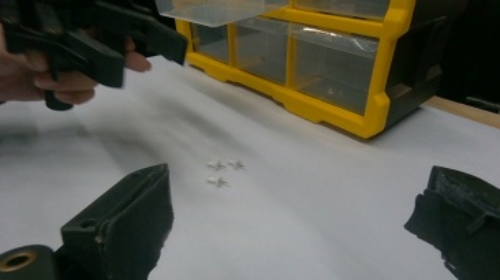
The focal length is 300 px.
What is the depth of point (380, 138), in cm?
33.2
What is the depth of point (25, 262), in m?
0.062
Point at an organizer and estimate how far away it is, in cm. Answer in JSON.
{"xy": [339, 58], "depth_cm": 31.4}
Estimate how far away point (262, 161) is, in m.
0.299
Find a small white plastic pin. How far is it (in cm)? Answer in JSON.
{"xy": [215, 180], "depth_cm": 27.2}
